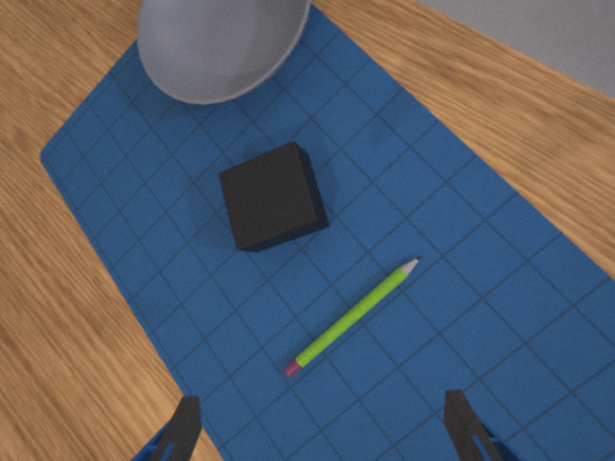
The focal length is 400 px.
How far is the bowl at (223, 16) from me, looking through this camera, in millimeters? 356 mm
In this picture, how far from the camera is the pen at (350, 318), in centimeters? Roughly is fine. 28 cm
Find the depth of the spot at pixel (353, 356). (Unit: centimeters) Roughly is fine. 28 cm
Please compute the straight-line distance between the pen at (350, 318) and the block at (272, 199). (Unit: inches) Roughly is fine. 4 in
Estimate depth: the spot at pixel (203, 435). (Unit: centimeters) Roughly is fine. 32 cm
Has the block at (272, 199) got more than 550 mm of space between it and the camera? no
